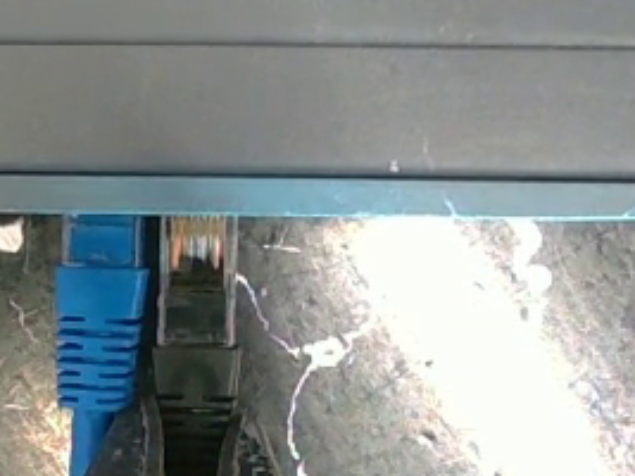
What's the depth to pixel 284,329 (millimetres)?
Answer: about 159 mm
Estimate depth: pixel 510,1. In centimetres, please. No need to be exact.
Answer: about 12 cm
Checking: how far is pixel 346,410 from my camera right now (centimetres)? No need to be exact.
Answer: about 16 cm
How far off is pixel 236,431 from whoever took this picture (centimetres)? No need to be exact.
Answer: about 13 cm
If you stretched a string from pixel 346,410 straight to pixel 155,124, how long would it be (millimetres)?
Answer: about 68 mm
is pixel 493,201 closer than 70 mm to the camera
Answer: no
